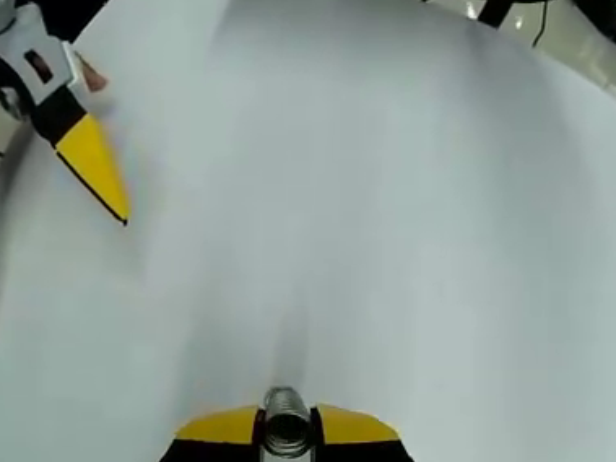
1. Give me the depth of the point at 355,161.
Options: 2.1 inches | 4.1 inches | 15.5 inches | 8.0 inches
8.0 inches
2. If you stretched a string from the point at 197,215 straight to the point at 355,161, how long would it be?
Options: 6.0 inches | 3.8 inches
3.8 inches
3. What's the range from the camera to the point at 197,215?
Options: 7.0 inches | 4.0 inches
7.0 inches
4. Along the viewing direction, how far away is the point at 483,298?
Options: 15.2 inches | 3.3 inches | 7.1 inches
7.1 inches
